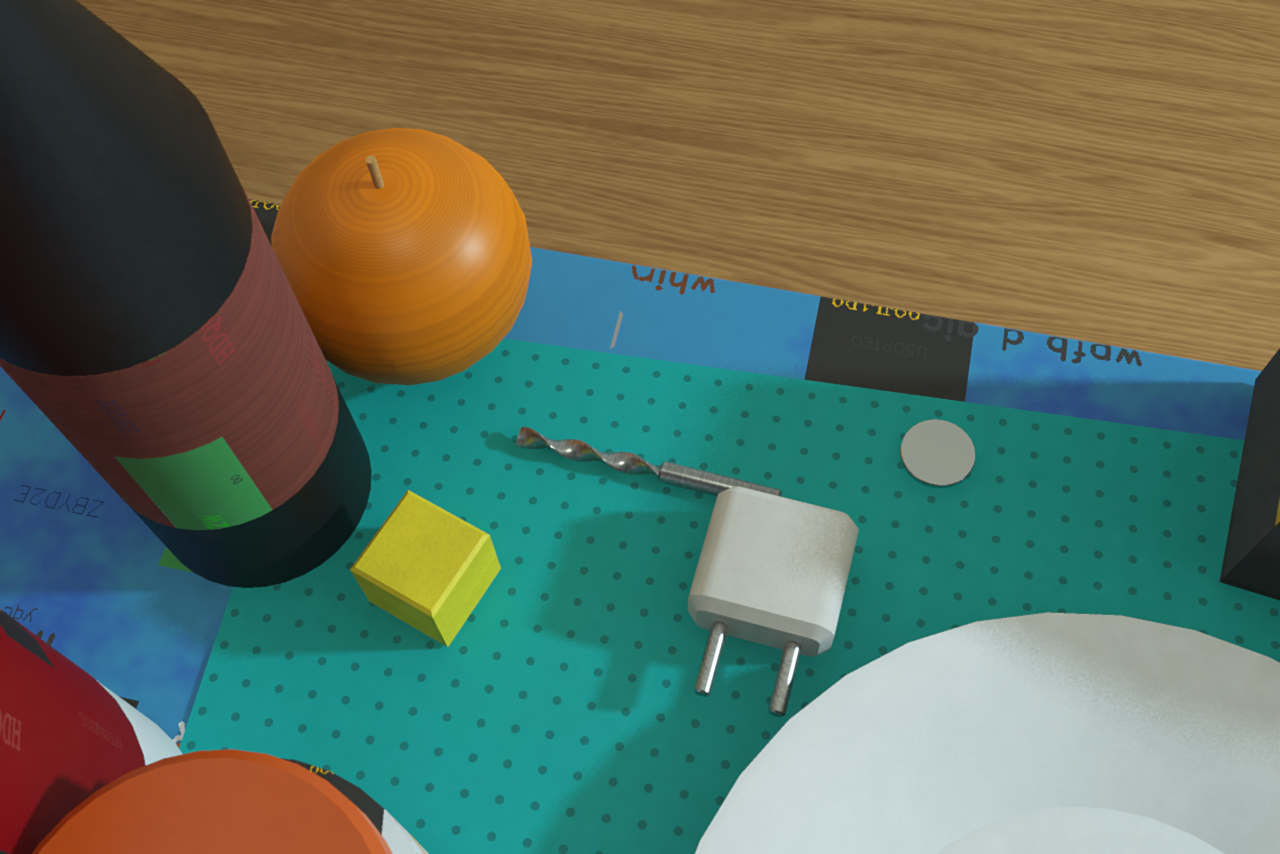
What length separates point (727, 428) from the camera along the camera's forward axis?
37.4cm

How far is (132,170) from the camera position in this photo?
229mm

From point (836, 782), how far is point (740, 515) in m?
0.070

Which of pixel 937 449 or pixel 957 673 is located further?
pixel 937 449

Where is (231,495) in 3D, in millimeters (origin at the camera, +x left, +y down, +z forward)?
(95, 16, 309)

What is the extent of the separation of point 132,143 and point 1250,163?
1.557 m

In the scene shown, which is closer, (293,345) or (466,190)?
(293,345)

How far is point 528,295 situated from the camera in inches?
15.66

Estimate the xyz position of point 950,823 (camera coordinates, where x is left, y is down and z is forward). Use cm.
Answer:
(-7.4, 9.5, 31.7)

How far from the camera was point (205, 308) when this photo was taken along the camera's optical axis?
0.842 feet

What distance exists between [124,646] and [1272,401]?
310 millimetres

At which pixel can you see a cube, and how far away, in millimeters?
(427, 567), 330 millimeters

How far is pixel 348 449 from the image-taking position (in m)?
0.345

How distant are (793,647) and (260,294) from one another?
15.4cm

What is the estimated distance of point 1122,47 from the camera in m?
1.628

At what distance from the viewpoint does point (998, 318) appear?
1456 mm

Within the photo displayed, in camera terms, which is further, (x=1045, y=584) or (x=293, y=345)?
(x=1045, y=584)

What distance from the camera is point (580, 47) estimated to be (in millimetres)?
1656
